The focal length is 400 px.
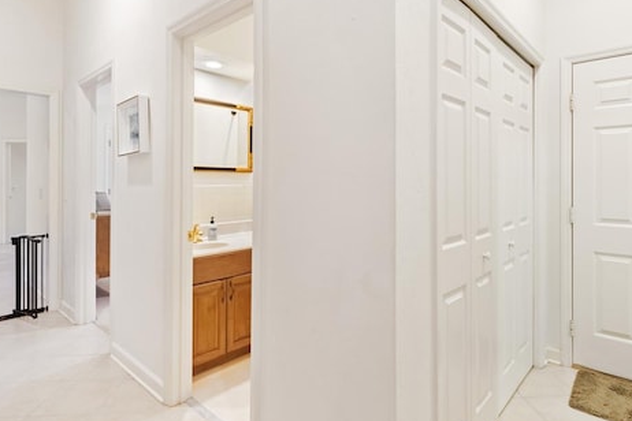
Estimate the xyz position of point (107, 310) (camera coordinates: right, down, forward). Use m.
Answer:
(-2.06, 0.98, 4.08)

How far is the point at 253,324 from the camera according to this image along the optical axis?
66.1 inches

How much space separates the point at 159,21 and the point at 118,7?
2.41ft

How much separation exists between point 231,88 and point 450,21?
7.98 ft

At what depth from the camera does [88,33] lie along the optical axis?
323cm

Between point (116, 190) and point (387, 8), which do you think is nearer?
point (387, 8)

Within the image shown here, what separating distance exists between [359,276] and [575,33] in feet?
7.96

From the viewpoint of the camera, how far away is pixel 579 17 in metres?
2.48

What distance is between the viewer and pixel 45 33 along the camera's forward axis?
3679 millimetres

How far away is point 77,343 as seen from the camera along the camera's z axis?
3193mm

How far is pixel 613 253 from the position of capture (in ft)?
8.12

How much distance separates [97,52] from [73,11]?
860 mm

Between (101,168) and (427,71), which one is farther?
(101,168)

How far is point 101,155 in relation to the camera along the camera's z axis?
5.56m

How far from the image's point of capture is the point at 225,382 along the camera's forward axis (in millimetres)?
2560

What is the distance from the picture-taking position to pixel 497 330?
6.61 ft

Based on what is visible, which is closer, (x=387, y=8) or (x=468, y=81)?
(x=387, y=8)

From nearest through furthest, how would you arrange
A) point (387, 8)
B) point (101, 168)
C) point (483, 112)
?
1. point (387, 8)
2. point (483, 112)
3. point (101, 168)

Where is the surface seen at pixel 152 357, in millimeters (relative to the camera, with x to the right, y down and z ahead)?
(-953, 854, 2422)

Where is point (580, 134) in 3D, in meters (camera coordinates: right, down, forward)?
(1.76, -0.51, 2.54)

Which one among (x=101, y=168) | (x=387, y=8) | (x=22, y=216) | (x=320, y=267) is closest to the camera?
(x=387, y=8)

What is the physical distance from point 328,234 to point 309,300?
0.26 m

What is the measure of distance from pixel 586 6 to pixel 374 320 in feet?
8.53
